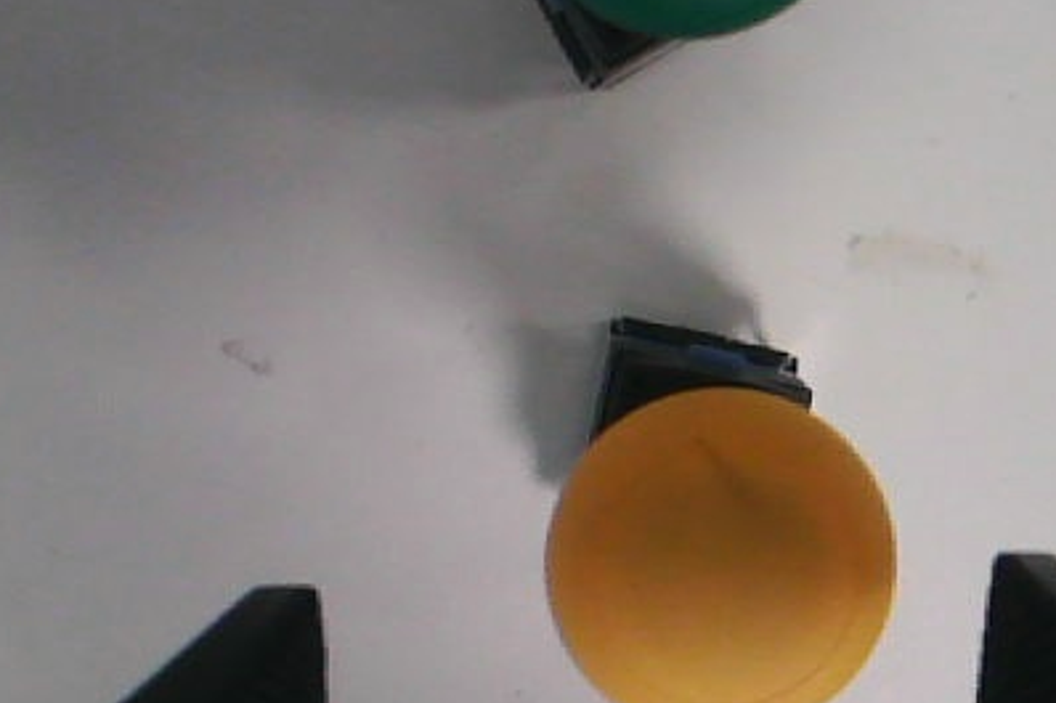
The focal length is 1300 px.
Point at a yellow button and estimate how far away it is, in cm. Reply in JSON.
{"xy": [723, 545], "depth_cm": 13.8}
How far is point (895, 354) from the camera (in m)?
0.216
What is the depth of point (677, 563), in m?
0.138
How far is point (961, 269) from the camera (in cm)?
21.6
